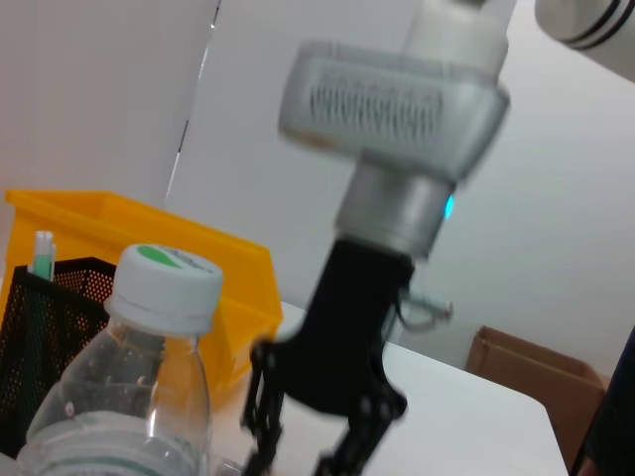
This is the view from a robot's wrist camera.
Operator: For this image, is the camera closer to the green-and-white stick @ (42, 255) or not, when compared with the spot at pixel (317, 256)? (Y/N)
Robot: Y
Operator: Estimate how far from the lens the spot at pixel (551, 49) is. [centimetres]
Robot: Roughly 242.0 centimetres
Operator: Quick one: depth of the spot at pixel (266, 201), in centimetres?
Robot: Roughly 89.0 centimetres
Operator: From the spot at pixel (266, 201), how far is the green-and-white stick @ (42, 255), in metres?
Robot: Roughly 0.548 metres
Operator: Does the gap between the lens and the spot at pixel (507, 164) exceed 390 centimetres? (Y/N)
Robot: N
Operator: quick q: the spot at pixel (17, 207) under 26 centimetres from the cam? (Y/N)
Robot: N
